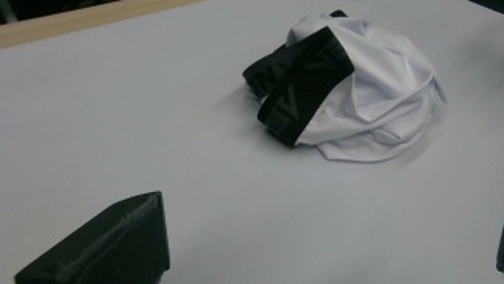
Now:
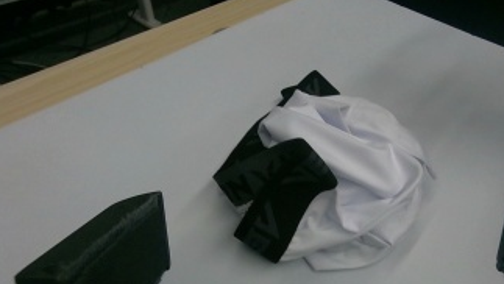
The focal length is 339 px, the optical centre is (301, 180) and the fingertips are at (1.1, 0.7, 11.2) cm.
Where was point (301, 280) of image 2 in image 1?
[315, 165]
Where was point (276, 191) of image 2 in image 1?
[299, 74]
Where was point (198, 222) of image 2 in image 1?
[225, 116]
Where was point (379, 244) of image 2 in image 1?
[390, 140]
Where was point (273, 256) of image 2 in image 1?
[291, 138]
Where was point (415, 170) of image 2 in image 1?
[426, 75]
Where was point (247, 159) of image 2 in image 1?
[274, 52]
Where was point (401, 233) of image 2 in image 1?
[411, 131]
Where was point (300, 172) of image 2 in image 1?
[322, 58]
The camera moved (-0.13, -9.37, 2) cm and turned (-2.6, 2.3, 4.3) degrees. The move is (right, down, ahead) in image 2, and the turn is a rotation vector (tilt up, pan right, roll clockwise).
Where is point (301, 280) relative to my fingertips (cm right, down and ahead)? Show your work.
In image 1: (315, 165)
Lens distortion: small
Corrected for the turn = (315, 165) rotated by (2.6, -2.3, -4.3) degrees = (300, 149)
Disparity in y = 149 - 280 = -131 px
Pixels from centre = 149 - 180 = -31 px
Depth = (focal length · move down - pixels from centre · move ahead) / disparity = (339 · (-9.37) - (-31) · 2) / (-131) = (-3176.43 - (-62)) / (-131) = -3114.43 / (-131) = 23.8 cm
Right of the camera = (x - centre x) · depth / focal length = (301 - 301) · 23.8 / 339 = 0.0 cm
Down from the camera = (y - centre y) · depth / focal length = (280 - 180) · 23.8 / 339 = 7.0 cm
From the fingertips = (right, down, depth) - fingertips = (0.0, 7.0, 23.8) - (1.1, 0.7, 11.2) = (-1.1, 6.3, 12.6) cm
Between the fingers? no
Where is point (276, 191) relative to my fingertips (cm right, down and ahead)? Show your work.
In image 1: (299, 74)
Lens distortion: small
Corrected for the turn = (299, 74) rotated by (2.6, -2.3, -4.3) degrees = (277, 58)
Disparity in y = 58 - 191 = -133 px
Pixels from centre = 58 - 180 = -122 px
Depth = (focal length · move down - pixels from centre · move ahead) / disparity = (339 · (-9.37) - (-122) · 2) / (-133) = (-3176.43 - (-244)) / (-133) = -2932.43 / (-133) = 22.0 cm
Right of the camera = (x - centre x) · depth / focal length = (276 - 301) · 22.0 / 339 = -1.6 cm
Down from the camera = (y - centre y) · depth / focal length = (191 - 180) · 22.0 / 339 = 0.7 cm
From the fingertips = (right, down, depth) - fingertips = (-1.6, 0.7, 22.0) - (1.1, 0.7, 11.2) = (-2.7, 0.0, 10.8) cm
Between the fingers? no
